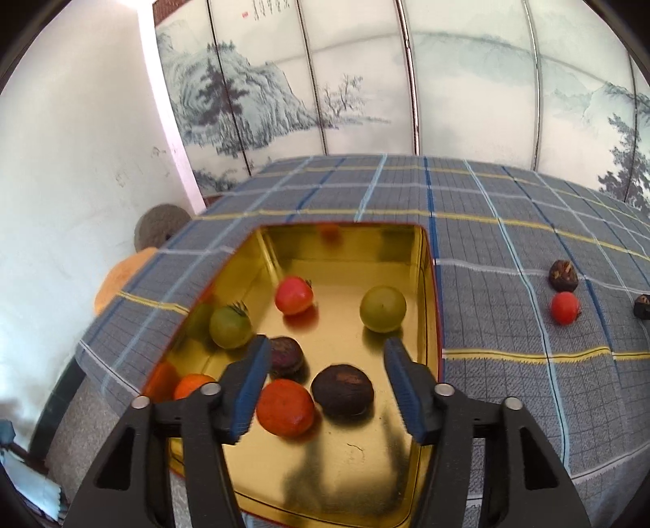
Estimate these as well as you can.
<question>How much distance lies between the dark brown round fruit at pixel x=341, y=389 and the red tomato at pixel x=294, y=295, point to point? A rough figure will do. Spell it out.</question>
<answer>four inches</answer>
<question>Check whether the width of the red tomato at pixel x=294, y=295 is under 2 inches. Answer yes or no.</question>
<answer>yes</answer>
